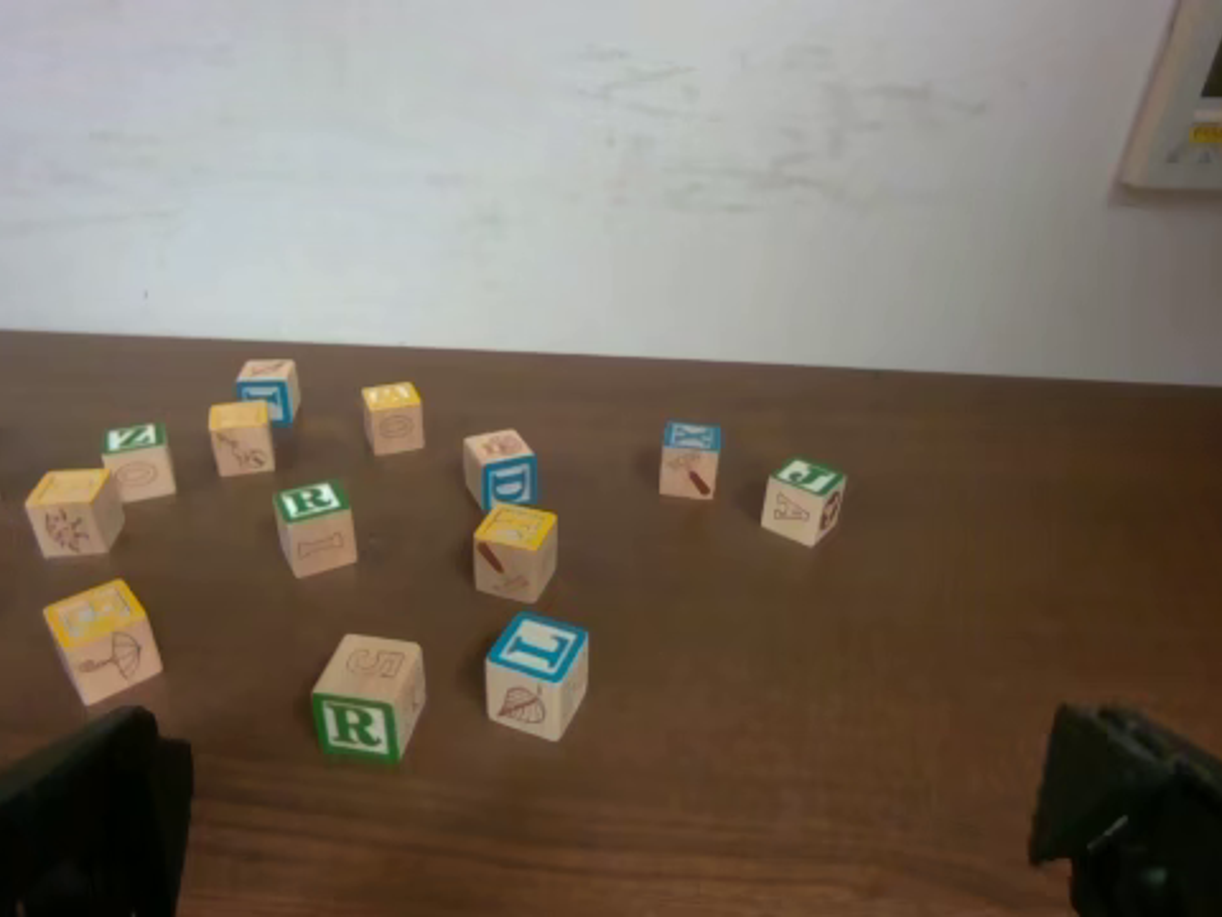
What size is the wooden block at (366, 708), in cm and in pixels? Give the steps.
True span: about 4.3 cm
Endpoints: (359, 758), (377, 637)
Span in the image = sqrt((377 - 359)^2 + (758 - 637)^2) = 122 px
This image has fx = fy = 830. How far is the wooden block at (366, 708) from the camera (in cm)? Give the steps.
Depth = focal length * true span / span in the image = 830 * 4.3 / 122 = 29.3 cm
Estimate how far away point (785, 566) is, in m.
0.407
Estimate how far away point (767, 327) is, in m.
0.611
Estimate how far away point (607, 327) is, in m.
0.618
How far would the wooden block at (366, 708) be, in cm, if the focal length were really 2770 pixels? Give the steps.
Depth = focal length * true span / span in the image = 2770 * 4.3 / 122 = 97.6 cm
